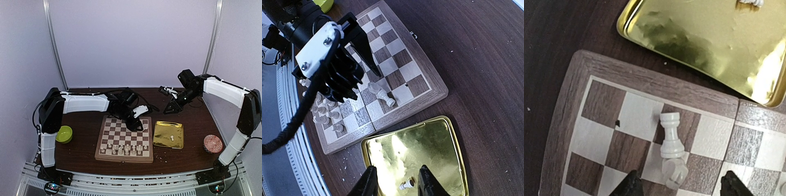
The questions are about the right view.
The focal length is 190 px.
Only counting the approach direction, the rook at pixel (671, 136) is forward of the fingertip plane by 3.6 cm.
